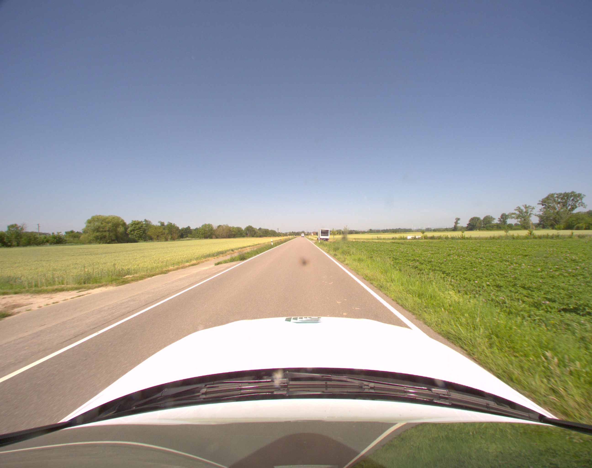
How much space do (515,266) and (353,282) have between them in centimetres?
766

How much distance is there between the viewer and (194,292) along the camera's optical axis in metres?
6.40

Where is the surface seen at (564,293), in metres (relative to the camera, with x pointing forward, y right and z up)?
(5.39, 6.43, -1.47)

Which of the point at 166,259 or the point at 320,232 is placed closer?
the point at 166,259

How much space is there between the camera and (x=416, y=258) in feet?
40.8

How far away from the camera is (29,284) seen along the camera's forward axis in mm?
9571

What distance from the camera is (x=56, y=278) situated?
32.9 feet

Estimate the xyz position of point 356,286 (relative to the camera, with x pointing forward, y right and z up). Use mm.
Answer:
(6466, 1658, -1545)

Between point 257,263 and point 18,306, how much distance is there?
8.27 m

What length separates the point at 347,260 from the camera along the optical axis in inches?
453

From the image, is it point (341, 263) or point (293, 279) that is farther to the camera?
point (341, 263)

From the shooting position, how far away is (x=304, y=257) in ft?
47.1

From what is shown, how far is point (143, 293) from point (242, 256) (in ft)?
25.1

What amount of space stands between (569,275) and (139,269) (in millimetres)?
20166

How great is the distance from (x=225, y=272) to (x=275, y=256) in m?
6.31

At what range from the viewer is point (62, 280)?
9.93 metres

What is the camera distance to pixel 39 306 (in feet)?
22.0

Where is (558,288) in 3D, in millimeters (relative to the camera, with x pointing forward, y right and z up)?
(5904, 6874, -1479)

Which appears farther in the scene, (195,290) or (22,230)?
(22,230)

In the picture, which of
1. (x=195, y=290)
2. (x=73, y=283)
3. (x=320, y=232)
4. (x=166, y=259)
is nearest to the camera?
(x=195, y=290)

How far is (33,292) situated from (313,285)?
37.6ft

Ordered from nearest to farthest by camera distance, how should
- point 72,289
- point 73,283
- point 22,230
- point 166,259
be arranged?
point 72,289, point 73,283, point 166,259, point 22,230

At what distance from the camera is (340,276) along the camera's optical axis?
7.83 meters
